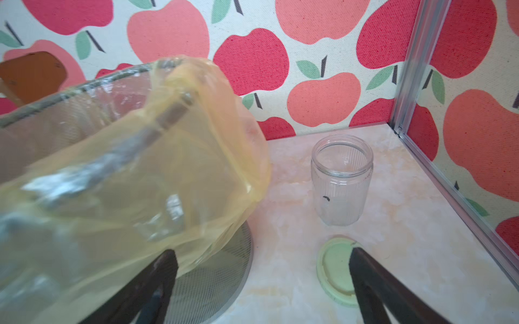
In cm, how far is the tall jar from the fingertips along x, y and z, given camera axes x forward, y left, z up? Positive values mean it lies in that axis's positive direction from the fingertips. (14.4, -11.3, 0.7)
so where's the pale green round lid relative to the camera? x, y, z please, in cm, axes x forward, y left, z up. (26.0, -10.5, -16.0)
